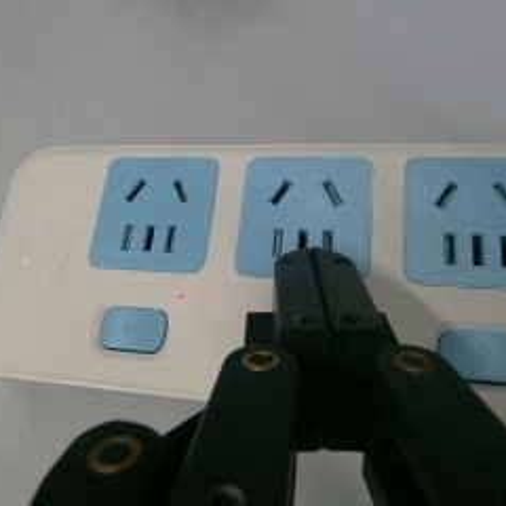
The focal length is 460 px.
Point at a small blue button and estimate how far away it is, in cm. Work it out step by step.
Pixel: (133, 325)
Edges: (131, 350), (135, 308)
Apparent size = √((135 − 131)² + (350 − 308)²) = 42 px
Real size ≈ 1.1 cm
Depth = focal length × real size ÷ apparent size = 460 × 1.1 ÷ 42 = 12.0 cm
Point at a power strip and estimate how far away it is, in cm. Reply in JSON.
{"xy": [146, 230], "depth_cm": 12.5}
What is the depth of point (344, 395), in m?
0.08
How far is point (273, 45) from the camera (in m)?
0.17
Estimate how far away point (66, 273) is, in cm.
12.6
